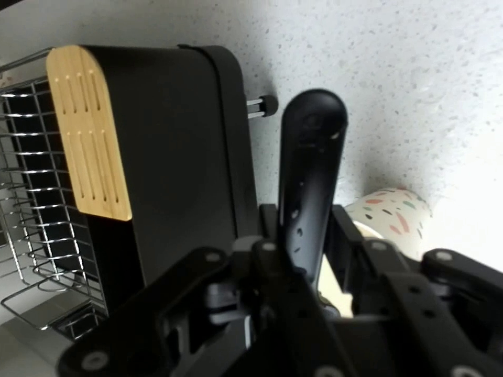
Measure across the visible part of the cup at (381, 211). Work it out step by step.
Real size: about 5.4 cm
Opposite edges: (357, 200), (426, 232)
Size in the image = sqrt((426 - 357)^2 + (232 - 200)^2) = 76 px
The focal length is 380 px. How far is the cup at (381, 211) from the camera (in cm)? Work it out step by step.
Depth = focal length * real size / size in the image = 380 * 5.4 / 76 = 27.0 cm
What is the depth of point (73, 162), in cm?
26.5
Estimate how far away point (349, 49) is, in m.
0.315
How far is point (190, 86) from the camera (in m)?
0.280
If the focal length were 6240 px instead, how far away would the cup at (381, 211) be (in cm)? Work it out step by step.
Depth = focal length * real size / size in the image = 6240 * 5.4 / 76 = 443.4 cm
